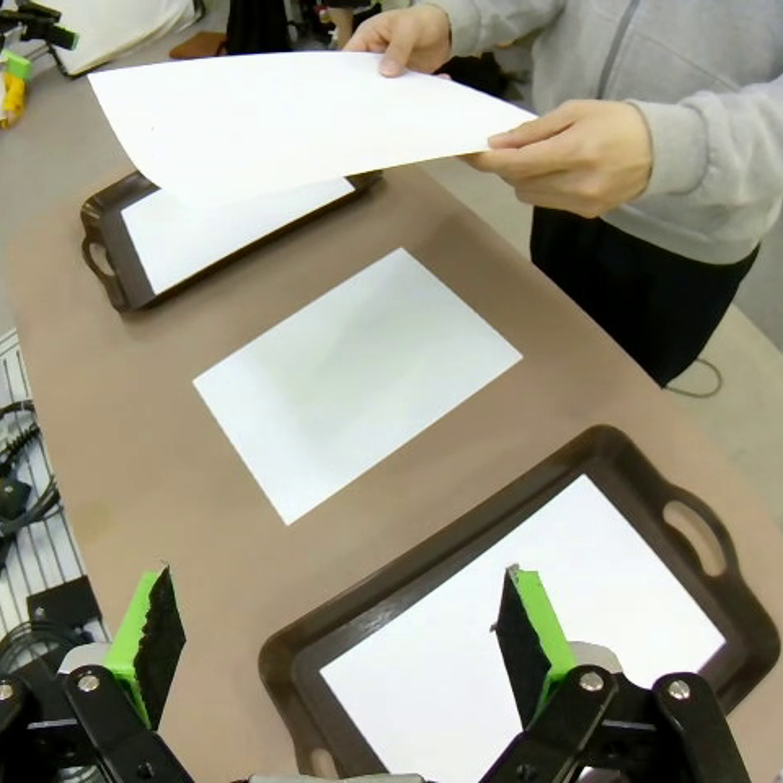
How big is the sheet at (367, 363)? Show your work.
Physical size ≈ 29.2 cm
Opposite edges: (240, 453), (459, 300)
Size in pixels = √((459 - 240)² + (453 - 300)²) = 267 px
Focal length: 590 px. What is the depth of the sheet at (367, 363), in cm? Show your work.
Depth = focal length · physical size / size in pixels = 590 · 29.2 / 267 = 64.5 cm
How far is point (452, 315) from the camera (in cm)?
63.7
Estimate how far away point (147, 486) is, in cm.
59.5
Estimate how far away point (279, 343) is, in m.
0.656
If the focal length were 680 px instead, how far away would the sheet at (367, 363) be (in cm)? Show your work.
Depth = focal length · physical size / size in pixels = 680 · 29.2 / 267 = 74.4 cm
